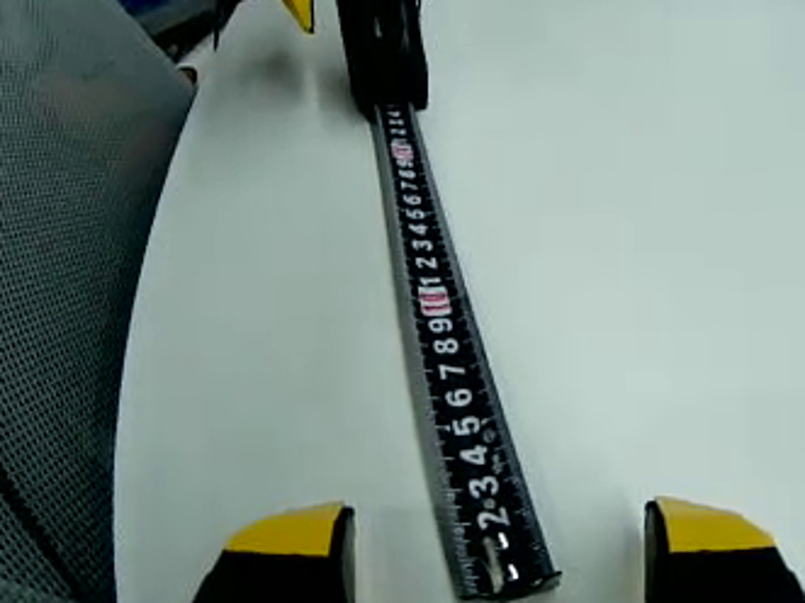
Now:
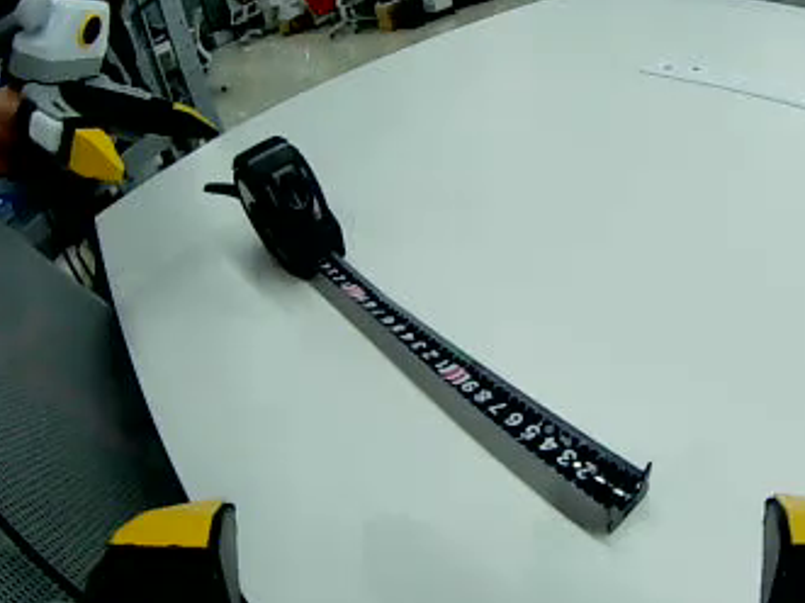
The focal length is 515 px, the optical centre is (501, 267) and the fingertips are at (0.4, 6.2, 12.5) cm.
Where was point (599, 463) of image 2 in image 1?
[515, 520]
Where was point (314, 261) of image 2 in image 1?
[381, 103]
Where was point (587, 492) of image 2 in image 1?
[471, 548]
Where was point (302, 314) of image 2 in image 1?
[343, 160]
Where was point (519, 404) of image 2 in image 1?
[477, 381]
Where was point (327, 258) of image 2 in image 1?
[399, 106]
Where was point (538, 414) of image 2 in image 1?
[490, 407]
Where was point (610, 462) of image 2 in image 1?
[527, 529]
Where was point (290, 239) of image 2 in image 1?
[365, 71]
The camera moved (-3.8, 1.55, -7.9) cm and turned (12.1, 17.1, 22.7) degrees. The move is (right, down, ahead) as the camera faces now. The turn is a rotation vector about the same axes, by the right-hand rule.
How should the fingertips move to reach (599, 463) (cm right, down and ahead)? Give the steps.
In image 1: (515, 520)
Lens distortion: noticeable, but triangulation still works here
Without the rotation = (515, 520) rotated by (-12.1, -17.1, -22.7) degrees = (490, 675)
Shift in y = 675 − 463 = 212 px
Pixels from centre = 675 − 267 = 408 px
Depth = (focal length × move down − pixels from centre × move ahead) / shift = (515 × 1.55 − 408 × (-7.9)) / 212 = (798.25 − (-3223.2)) / 212 = 4021.45 / 212 = 19.0 cm
Right of the camera ≈ 3.8 cm
Down from the camera ≈ 7.7 cm
Offset = (right, down, depth) − fingertips = (3.8, 7.7, 19.0) − (0.4, 6.2, 12.5) = (3.4, 1.5, 6.5) cm
Between the fingers? no
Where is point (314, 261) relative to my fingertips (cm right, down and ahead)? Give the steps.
In image 1: (381, 103)
Lens distortion: small
Without the rotation = (381, 103) rotated by (-12.1, -17.1, -22.7) degrees = (172, 297)
Shift in x = 172 − 314 = -142 px
Pixels from centre = 172 − 501 = -329 px
Depth = (focal length × move right − pixels from centre × move ahead) / shift = (515 × (-3.8) − (-329) × (-7.9)) / (-142) = (-1957 − 2599.1) / (-142) = -4556.1 / (-142) = 32.1 cm
Right of the camera ≈ -12.2 cm
Down from the camera ≈ -0.4 cm
Offset = (right, down, depth) − fingertips = (-12.2, -0.4, 32.1) − (0.4, 6.2, 12.5) = (-12.6, -6.6, 19.6) cm
Between the fingers? no
